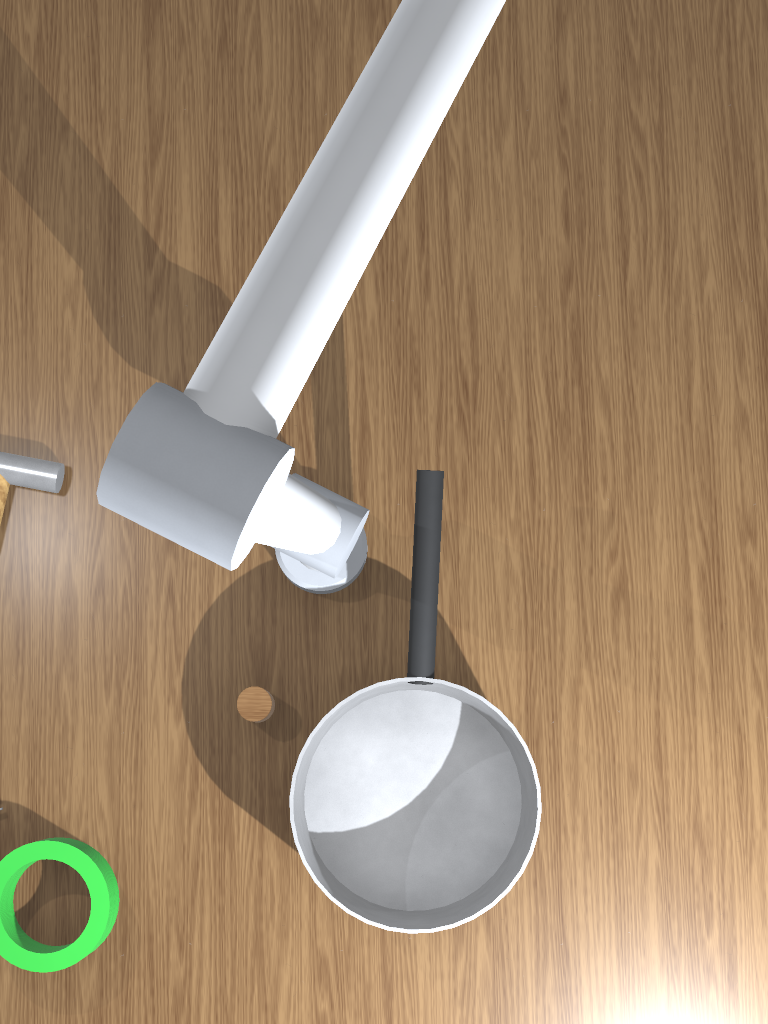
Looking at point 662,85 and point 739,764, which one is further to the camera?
point 662,85

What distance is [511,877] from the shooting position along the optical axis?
1.231 metres

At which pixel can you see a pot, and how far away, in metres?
(416, 782), 1.337 metres

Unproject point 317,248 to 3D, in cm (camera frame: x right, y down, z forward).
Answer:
(-3.0, -12.0, 70.5)

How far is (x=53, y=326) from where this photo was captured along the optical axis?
1.403 metres

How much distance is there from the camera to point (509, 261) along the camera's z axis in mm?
1412

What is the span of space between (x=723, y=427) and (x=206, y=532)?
0.826m

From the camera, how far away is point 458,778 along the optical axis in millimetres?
1338

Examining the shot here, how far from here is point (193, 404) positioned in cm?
67.4

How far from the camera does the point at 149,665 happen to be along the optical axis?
1.356 m

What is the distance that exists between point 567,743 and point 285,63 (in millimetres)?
675

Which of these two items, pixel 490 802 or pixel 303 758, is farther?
pixel 490 802

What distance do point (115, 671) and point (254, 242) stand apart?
408 millimetres

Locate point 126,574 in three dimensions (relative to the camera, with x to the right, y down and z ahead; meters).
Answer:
(-0.228, 0.055, 1.369)

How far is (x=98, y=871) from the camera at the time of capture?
4.209 feet

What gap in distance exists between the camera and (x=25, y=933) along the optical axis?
1.321 m

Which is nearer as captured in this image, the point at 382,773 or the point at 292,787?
the point at 292,787

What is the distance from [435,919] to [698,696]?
30.4cm
